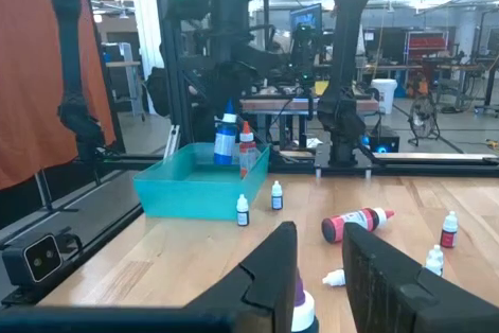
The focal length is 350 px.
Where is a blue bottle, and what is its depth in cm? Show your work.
Location: (225, 136)
Edge pixels: (222, 163), (230, 100)
Apparent size = √((230 − 222)² + (163 − 100)²) = 64 px
Actual size ≈ 11.3 cm
Distance from the camera = focal length × actual size ÷ apparent size = 350 × 11.3 ÷ 64 = 61.8 cm
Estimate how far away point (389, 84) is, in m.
3.396
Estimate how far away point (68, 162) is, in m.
2.490
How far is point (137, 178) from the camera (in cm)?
57.1
